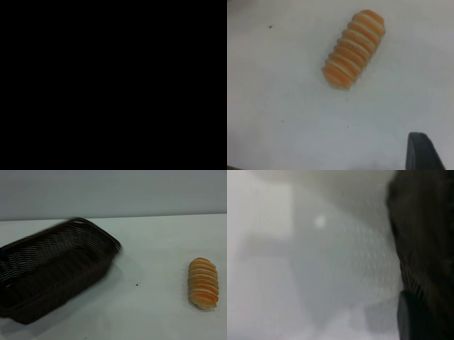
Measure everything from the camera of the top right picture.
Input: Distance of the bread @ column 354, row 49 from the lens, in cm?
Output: 41.6 cm
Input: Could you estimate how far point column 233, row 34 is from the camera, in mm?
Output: 468 mm
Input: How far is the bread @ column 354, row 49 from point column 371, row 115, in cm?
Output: 11.1 cm
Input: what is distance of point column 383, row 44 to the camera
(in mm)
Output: 467 mm
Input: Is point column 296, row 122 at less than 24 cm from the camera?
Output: no
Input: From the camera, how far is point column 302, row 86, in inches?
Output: 17.4 in
